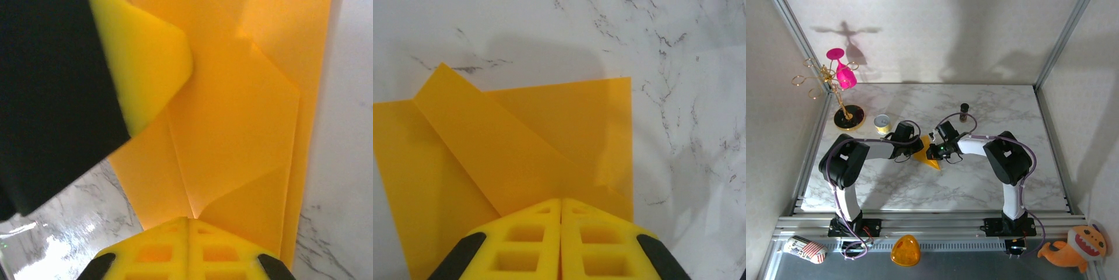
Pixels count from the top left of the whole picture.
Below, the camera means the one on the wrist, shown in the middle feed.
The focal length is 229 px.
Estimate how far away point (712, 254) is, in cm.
20.0
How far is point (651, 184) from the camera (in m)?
0.131
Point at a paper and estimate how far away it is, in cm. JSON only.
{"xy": [518, 151], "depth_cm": 7.7}
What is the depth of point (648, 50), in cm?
11.5
